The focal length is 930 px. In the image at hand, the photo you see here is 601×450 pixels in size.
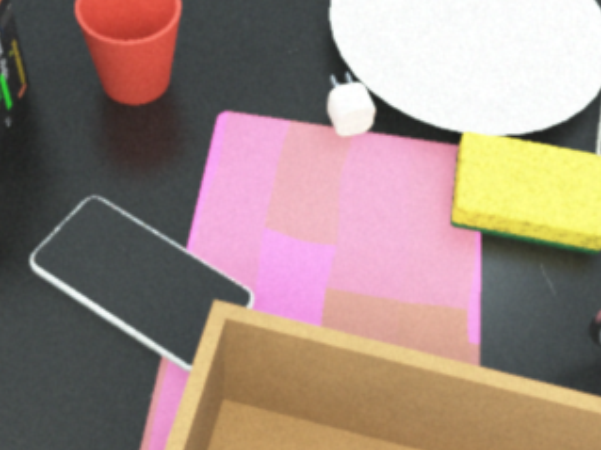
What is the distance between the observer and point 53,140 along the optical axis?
2.356 feet

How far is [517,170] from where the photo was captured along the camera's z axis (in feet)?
2.295

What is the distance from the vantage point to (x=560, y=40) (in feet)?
2.641

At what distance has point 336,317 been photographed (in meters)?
0.657

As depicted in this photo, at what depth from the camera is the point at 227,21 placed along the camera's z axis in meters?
0.798

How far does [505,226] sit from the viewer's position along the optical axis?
2.262 feet
